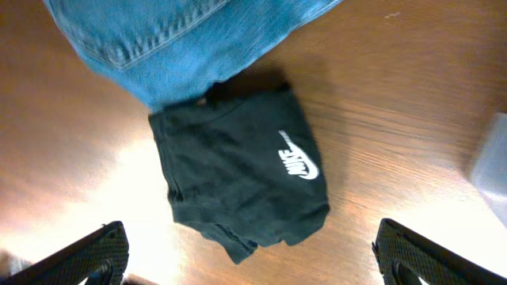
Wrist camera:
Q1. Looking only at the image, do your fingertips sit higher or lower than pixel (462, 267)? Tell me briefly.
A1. In the image, the fingertips appear higher than pixel (462, 267).

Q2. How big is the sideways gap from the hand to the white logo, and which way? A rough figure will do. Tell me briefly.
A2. Something like 4cm right.

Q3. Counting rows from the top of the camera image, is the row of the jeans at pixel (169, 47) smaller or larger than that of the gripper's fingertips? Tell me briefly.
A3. The row number is smaller for the jeans at pixel (169, 47).

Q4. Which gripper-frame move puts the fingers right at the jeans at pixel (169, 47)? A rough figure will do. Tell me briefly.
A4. It needs 7cm left, 5cm up and 15cm forward.

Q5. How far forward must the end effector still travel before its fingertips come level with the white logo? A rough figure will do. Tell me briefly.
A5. About 12cm, forward only.

